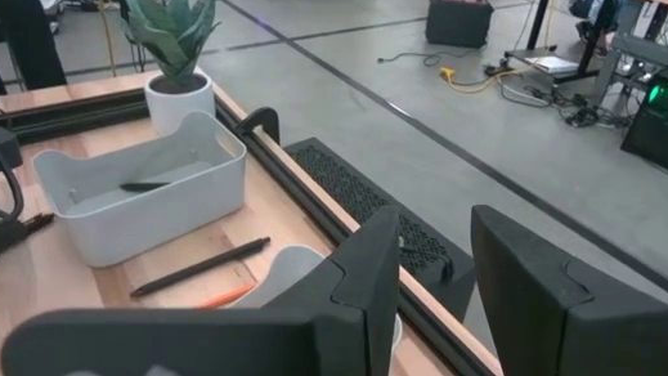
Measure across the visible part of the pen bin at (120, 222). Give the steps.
Physical span ≈ 21.2 cm
Opposite edges: (55, 214), (243, 164)
Apparent span = √((243 − 55)² + (214 − 164)²) = 195 px
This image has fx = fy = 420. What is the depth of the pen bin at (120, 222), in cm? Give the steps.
Depth = focal length × physical span ÷ apparent span = 420 × 21.2 ÷ 195 = 45.7 cm
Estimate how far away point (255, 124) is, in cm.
65.8
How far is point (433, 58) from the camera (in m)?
3.413
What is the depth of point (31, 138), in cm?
59.5
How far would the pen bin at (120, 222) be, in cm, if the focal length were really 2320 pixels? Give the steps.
Depth = focal length × physical span ÷ apparent span = 2320 × 21.2 ÷ 195 = 252.2 cm
